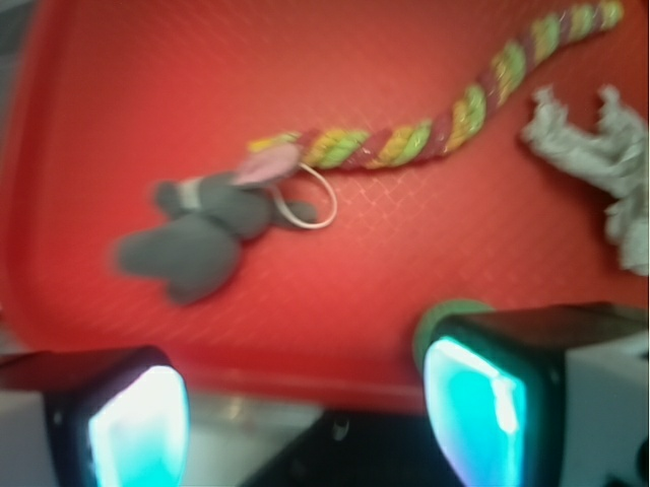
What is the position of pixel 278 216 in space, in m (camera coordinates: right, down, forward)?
(-0.014, -0.015, 0.161)

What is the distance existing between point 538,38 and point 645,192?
8.7cm

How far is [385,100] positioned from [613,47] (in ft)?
0.42

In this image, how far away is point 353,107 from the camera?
0.534ft

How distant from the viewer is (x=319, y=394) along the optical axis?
14.3 centimetres

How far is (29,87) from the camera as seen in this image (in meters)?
0.17

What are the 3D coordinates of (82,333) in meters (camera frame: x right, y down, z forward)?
(-0.116, 0.044, 0.166)

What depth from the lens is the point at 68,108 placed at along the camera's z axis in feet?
0.58

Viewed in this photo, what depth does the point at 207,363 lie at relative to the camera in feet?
0.50

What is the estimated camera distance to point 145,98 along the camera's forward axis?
17.4 centimetres

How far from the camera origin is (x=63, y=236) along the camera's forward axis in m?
0.17

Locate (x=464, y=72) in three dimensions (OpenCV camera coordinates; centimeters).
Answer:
(7.7, -8.7, 15.9)

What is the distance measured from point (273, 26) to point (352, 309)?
0.15 metres

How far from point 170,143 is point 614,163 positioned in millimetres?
213

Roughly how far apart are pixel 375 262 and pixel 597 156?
11.4cm

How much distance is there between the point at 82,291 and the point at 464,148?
20.6cm

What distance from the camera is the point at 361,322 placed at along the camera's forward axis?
0.514 feet

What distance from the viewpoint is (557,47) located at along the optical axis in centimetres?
15.3
